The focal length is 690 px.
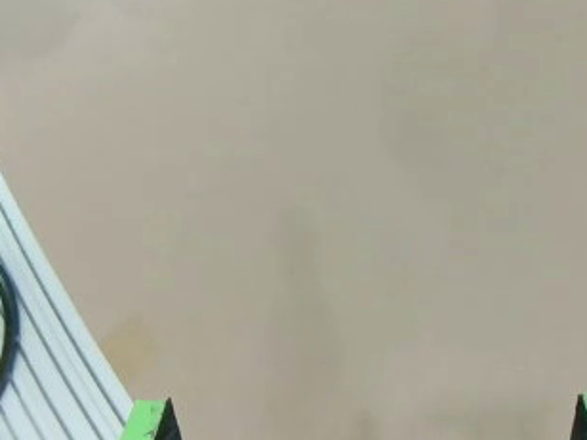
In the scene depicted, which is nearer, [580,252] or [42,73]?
[580,252]

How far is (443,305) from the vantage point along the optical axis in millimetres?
471

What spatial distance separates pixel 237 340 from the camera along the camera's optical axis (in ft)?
1.636

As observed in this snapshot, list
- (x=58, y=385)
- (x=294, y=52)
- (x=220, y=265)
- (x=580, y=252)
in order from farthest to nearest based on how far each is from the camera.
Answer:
(x=58, y=385) → (x=294, y=52) → (x=220, y=265) → (x=580, y=252)

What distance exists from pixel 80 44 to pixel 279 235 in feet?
0.916

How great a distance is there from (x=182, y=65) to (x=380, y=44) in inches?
6.70

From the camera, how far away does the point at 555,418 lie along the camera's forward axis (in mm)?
429

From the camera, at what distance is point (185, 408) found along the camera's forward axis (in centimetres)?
49.2

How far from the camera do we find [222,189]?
53.7cm

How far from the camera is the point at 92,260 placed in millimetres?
547

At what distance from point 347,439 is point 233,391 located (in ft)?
0.292

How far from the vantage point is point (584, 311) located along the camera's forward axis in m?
0.446

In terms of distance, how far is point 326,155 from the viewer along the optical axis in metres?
0.526

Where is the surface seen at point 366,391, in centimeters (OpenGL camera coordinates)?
(4.9, -11.8, -46.6)

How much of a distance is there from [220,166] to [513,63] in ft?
0.802

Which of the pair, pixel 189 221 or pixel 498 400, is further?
pixel 189 221

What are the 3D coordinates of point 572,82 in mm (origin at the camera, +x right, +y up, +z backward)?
(214, 107, -497)

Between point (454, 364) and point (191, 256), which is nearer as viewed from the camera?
point (454, 364)

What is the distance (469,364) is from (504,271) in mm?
70

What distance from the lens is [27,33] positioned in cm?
64.2

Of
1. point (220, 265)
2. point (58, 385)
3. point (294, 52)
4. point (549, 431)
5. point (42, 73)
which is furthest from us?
point (58, 385)

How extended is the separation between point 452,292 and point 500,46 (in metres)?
0.202

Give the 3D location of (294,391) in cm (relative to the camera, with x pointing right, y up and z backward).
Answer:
(-0.1, -12.0, -47.8)
